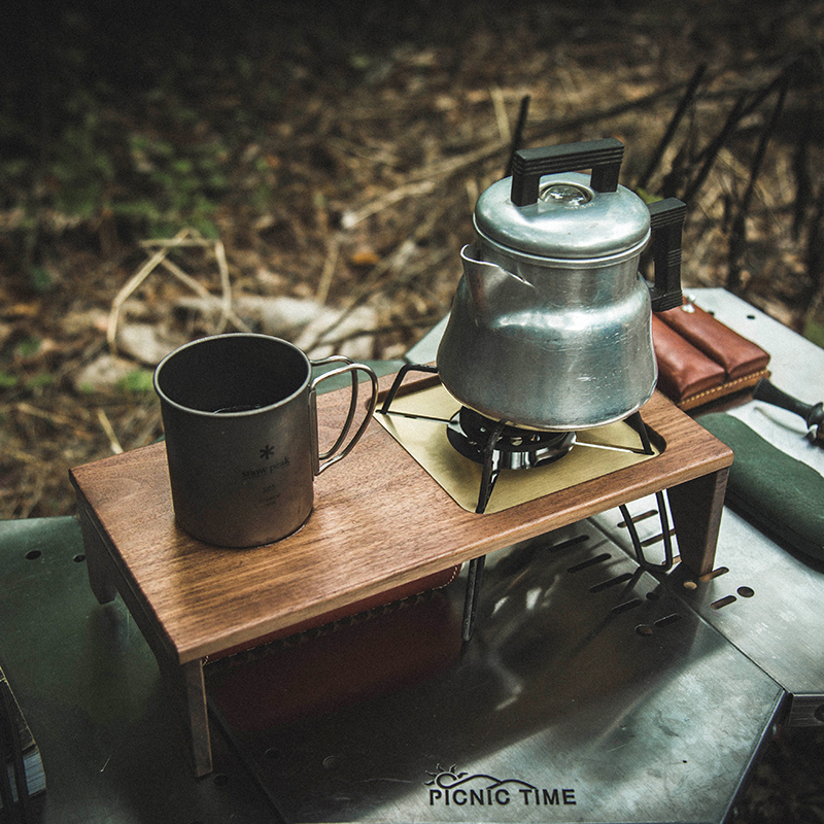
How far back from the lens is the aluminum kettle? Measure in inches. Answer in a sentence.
From the lens, the aluminum kettle is about 28.8 inches away.

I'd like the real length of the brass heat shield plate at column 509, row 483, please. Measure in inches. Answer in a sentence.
Along its longest axis, the brass heat shield plate at column 509, row 483 measures 6.7 inches.

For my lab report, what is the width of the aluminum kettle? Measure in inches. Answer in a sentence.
The aluminum kettle measures 6.4 inches across.

